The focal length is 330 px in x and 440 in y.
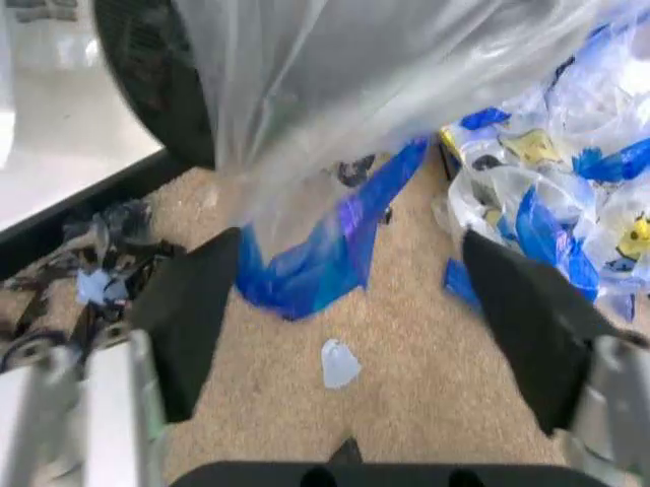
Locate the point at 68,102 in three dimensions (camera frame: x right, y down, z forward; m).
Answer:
(-0.274, -0.115, 0.350)

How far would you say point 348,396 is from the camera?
439 mm

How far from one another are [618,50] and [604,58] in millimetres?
28

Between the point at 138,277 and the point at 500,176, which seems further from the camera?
the point at 500,176

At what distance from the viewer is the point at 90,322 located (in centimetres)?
38.9

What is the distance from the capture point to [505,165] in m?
0.620

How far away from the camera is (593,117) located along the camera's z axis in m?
0.647

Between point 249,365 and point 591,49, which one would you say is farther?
point 591,49

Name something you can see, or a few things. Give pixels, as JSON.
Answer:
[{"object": "trailing blue handle", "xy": [325, 249]}]

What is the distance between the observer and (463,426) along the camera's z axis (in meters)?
0.464

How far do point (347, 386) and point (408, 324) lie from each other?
13.8 cm

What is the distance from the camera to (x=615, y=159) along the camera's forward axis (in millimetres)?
595

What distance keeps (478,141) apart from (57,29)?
0.673 metres

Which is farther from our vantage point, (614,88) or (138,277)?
(614,88)

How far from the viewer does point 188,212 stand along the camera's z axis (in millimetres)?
502

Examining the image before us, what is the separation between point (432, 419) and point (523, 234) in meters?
0.289

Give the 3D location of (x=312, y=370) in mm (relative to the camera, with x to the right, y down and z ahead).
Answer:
(-15, 127, 443)

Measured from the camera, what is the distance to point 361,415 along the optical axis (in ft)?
1.417
